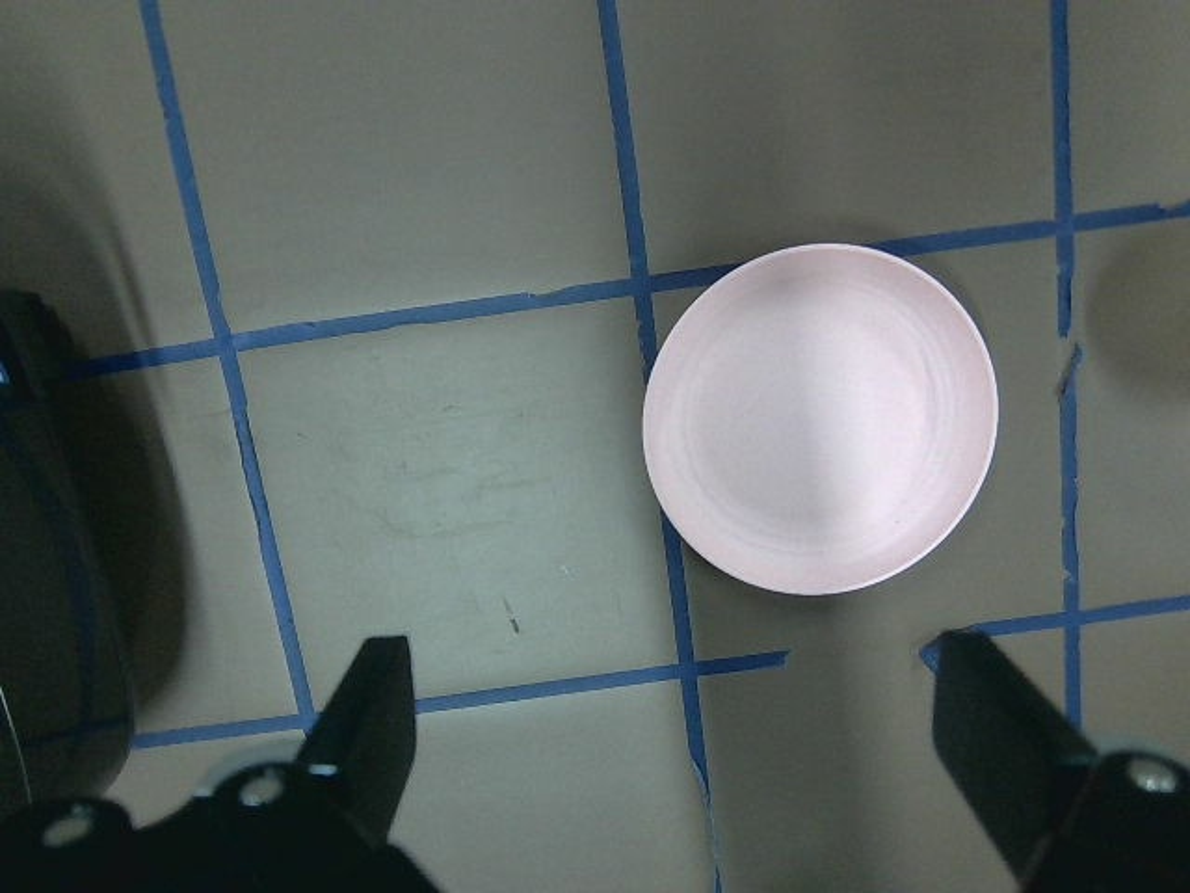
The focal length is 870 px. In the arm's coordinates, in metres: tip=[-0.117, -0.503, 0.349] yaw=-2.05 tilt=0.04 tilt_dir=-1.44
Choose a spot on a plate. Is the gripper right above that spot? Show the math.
Plate: at (824, 408)
Spot straight below the gripper: (625, 398)
Error right in the image ≈ 0.116 m
Error up in the image ≈ -0.008 m
Image right, in the arm's axes = (cos(yaw), sin(yaw)) = (cos(-2.05), sin(-2.05)) = (-0.461, -0.887)
Image up, in the arm's axes = (-sin(yaw), cos(yaw)) = (0.887, -0.461)
Move = error right × image right + error up × image up = 0.116 × (-0.461, -0.887) + (-0.008) × (0.887, -0.461) = (-0.061, -0.099) m
New position = tip + move = (-0.117, -0.503) + (-0.061, -0.099) = (-0.178, -0.602) m
Length of the move = √((-0.061)² + (-0.099)²) = 0.116 m
Lined up (within 0.02 m)? 0.116 ≥ 0.02, so no
